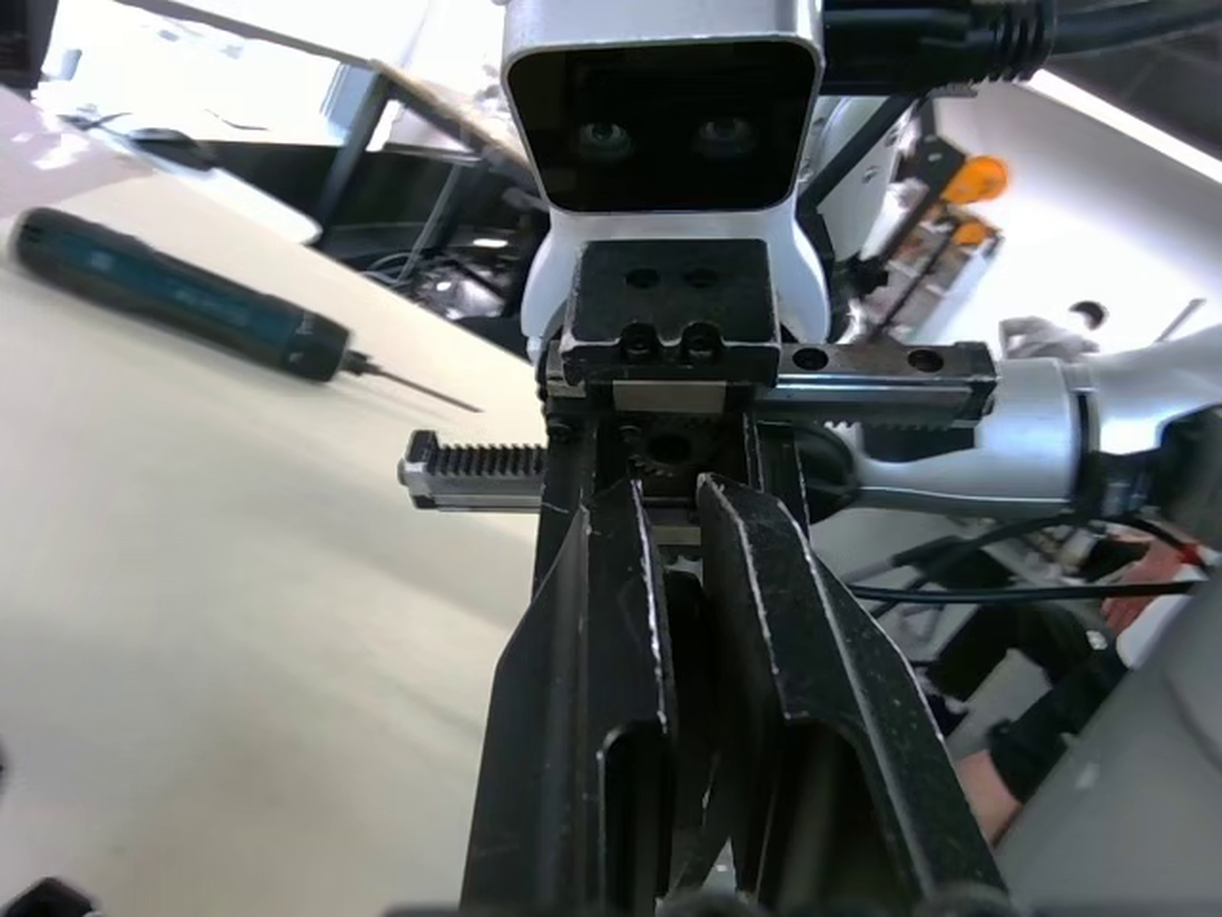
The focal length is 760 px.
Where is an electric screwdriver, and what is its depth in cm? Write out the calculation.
Pixel: (184, 293)
Edge pixels: (234, 352), (257, 293)
Apparent size = sqrt((257 - 234)^2 + (352 - 293)^2) = 63 px
Physical size ≈ 3.5 cm
Distance = focal length * physical size / apparent size = 760 * 3.5 / 63 = 42.2 cm
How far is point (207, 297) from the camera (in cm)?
40.3
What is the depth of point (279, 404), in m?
0.411
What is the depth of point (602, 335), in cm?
11.6
